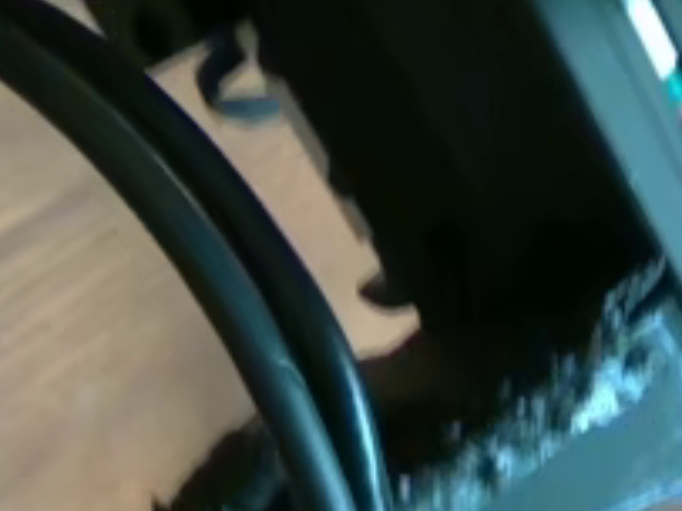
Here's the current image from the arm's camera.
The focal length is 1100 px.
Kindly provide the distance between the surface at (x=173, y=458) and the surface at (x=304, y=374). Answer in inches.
19.6 inches
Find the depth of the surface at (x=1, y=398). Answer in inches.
18.4 inches
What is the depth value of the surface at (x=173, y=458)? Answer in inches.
22.4 inches
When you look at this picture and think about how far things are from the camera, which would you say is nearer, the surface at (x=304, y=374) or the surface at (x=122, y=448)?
the surface at (x=304, y=374)
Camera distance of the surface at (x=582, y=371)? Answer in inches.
4.2 inches
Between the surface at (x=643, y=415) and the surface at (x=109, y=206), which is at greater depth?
the surface at (x=109, y=206)
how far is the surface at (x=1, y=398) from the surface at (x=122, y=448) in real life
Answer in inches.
3.3 inches
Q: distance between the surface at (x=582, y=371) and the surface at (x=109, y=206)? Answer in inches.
17.2 inches
